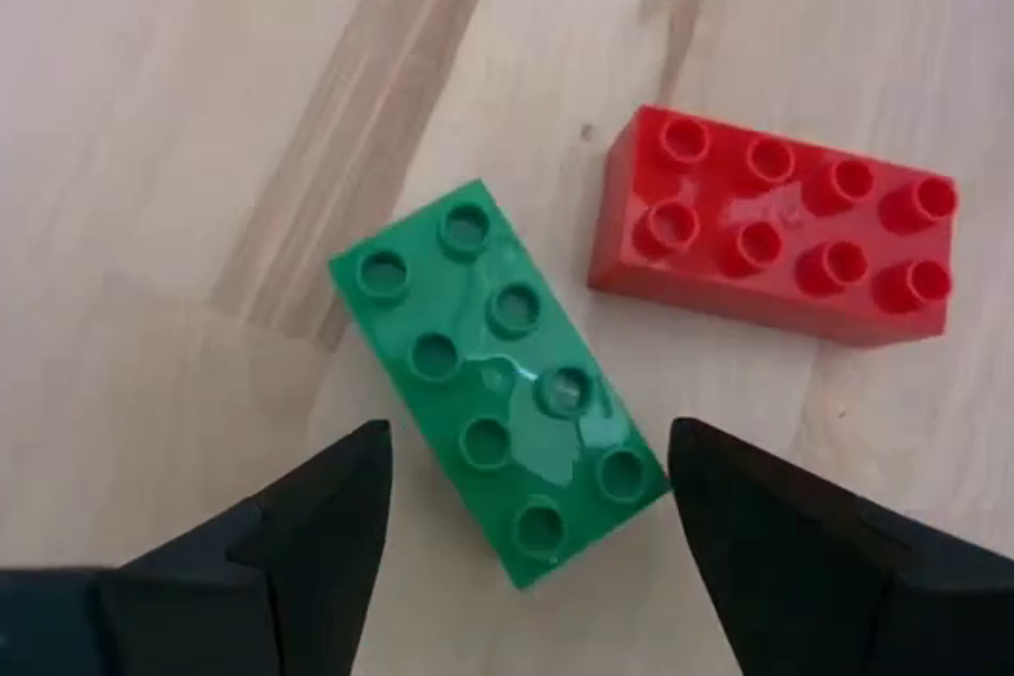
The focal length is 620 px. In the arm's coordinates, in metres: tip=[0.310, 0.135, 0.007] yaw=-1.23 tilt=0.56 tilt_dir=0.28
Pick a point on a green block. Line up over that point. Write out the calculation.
Green block: pixel (505, 381)
Spot straight below the gripper: (529, 443)
Offset right in the picture ≈ -0.006 m
Offset up in the picture ≈ 0.011 m
Picture right, in the arm's axes = (cos(yaw), sin(yaw)) = (cos(-1.23), sin(-1.23)) = (0.334, -0.942)
Picture up, in the arm's axes = (-sin(yaw), cos(yaw)) = (0.942, 0.334)
Move = offset right · picture right + offset up · picture up = -0.006 · (0.334, -0.942) + 0.011 · (0.942, 0.334) = (0.008, 0.009) m
Goal = tip + move = (0.310, 0.135) + (0.008, 0.009) = (0.318, 0.144) m
Distance to move = √(0.008² + 0.009²) = 0.012 m
Lined up to begin with (within 0.02 m)? 0.012 < 0.02, so yes
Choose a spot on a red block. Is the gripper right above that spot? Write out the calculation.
Red block: pixel (774, 222)
Spot straight below the gripper: (529, 443)
Offset right in the picture ≈ 0.043 m
Offset up in the picture ≈ 0.039 m
Picture right, in the arm's axes = (cos(yaw), sin(yaw)) = (cos(-1.23), sin(-1.23)) = (0.334, -0.942)
Picture up, in the arm's axes = (-sin(yaw), cos(yaw)) = (0.942, 0.334)
Move = offset right · picture right + offset up · picture up = 0.043 · (0.334, -0.942) + 0.039 · (0.942, 0.334) = (0.051, -0.027) m
Goal = tip + move = (0.310, 0.135) + (0.051, -0.027) = (0.361, 0.108) m
Distance to move = √(0.051² + (-0.027)²) = 0.058 m
Lined up (within 0.02 m)? 0.058 ≥ 0.02, so no
